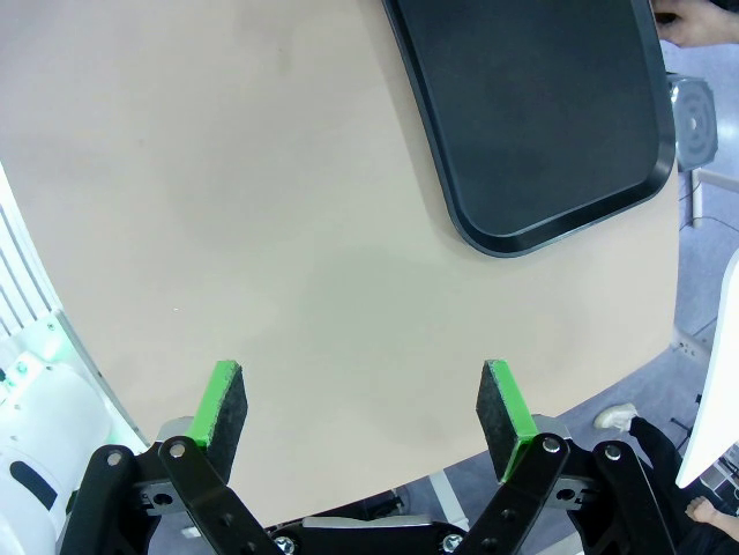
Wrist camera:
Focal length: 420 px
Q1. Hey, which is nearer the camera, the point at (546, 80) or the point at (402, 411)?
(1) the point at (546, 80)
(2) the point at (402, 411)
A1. (1) the point at (546, 80)

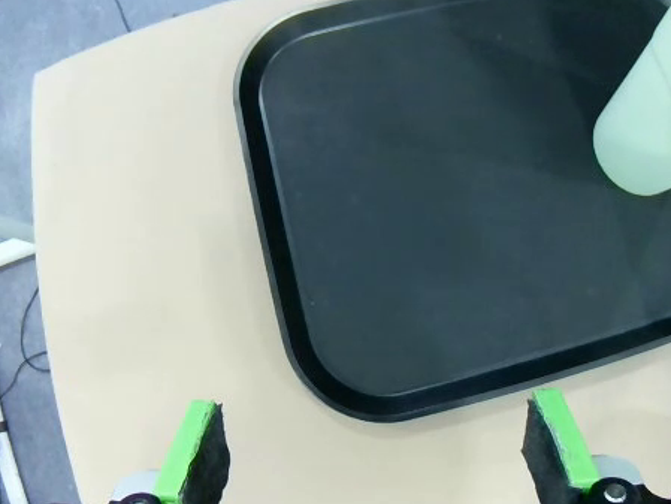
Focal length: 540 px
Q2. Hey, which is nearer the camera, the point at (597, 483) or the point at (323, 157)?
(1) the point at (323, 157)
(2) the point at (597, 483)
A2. (2) the point at (597, 483)

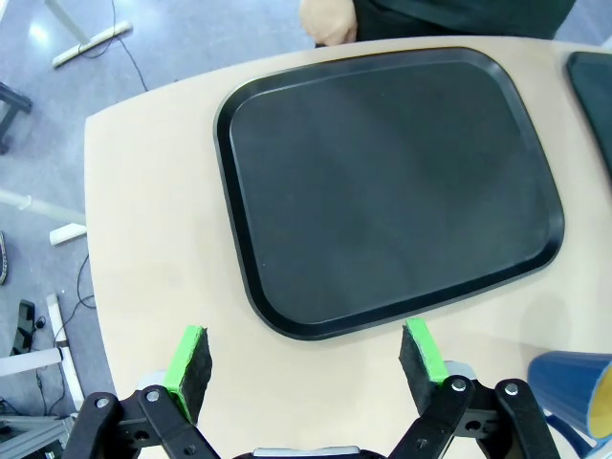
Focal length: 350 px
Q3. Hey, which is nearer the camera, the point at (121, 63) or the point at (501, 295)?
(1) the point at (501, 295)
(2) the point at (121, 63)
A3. (1) the point at (501, 295)

